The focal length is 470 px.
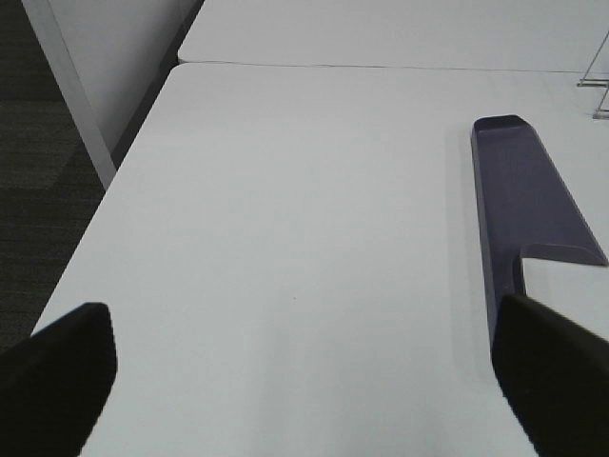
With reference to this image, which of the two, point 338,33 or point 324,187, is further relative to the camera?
point 338,33

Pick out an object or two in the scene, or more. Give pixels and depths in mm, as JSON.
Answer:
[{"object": "dustpan", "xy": [522, 201], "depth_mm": 485}]

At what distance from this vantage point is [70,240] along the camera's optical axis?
4.482ft

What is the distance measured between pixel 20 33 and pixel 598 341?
8.391ft

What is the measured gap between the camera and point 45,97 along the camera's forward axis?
1819 millimetres

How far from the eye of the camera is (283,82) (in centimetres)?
62.7

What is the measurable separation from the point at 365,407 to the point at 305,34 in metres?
0.544

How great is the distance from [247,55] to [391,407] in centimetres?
50.8

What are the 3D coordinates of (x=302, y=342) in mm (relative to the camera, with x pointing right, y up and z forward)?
(-1, -109, 382)

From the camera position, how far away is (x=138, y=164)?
1.724ft

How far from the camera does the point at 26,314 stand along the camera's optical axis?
1210 millimetres

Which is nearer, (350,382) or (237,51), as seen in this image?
(350,382)

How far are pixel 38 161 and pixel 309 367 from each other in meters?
1.533

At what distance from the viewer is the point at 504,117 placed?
22.42 inches

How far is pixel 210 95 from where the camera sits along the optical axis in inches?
23.98

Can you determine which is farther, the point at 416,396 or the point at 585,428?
the point at 416,396

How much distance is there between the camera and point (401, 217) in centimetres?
47.2

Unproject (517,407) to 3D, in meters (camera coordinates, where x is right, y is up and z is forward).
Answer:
(0.050, -0.047, 0.111)
